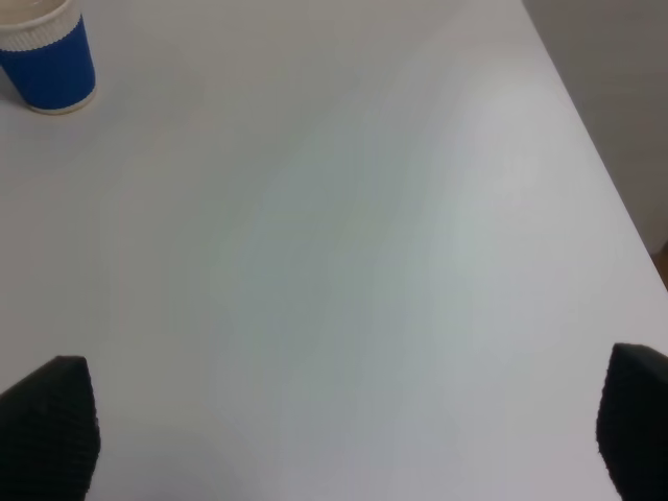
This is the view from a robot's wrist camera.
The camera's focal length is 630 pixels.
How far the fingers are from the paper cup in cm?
43.8
